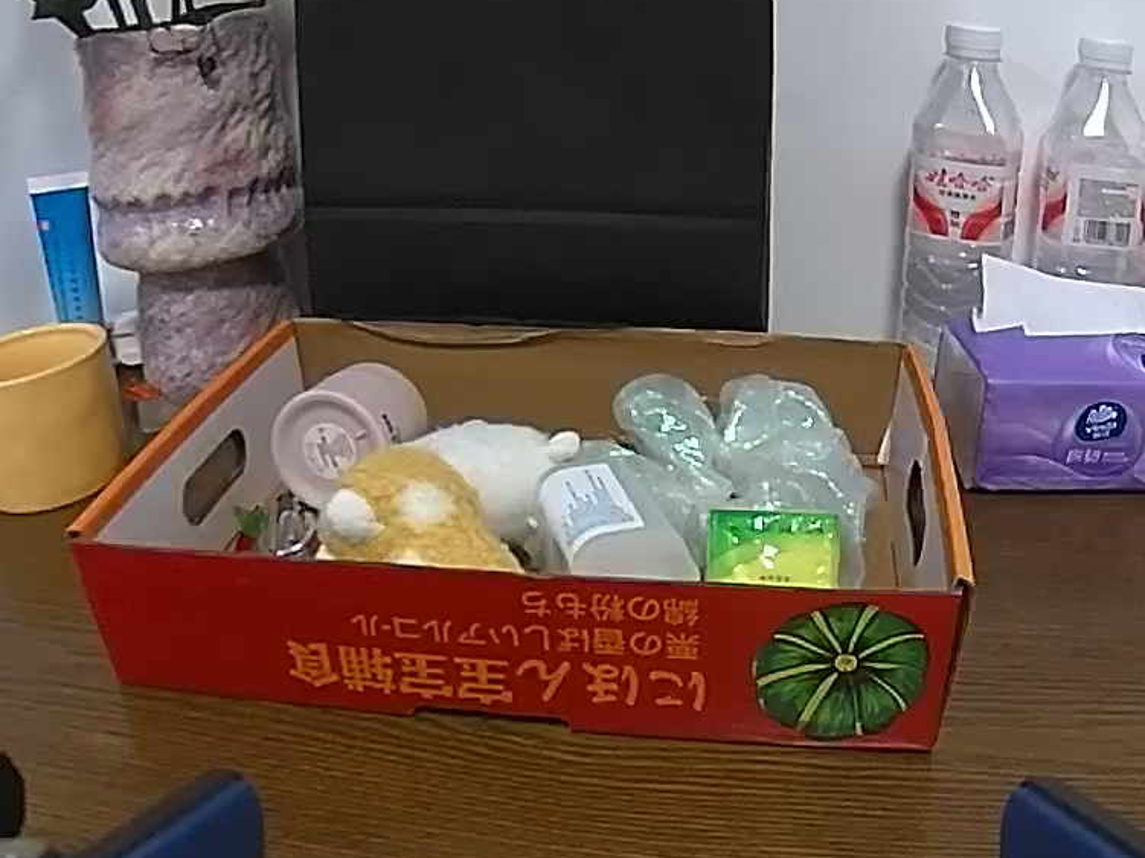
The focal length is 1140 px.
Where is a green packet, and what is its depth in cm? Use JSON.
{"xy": [773, 549], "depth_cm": 41.8}
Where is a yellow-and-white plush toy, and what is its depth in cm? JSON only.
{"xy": [423, 515], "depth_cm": 42.6}
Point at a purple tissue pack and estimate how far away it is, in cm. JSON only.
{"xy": [1086, 409], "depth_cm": 54.3}
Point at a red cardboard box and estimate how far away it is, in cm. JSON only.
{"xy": [529, 668], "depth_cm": 39.6}
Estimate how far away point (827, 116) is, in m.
0.653
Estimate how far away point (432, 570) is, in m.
0.377
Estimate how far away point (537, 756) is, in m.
0.401
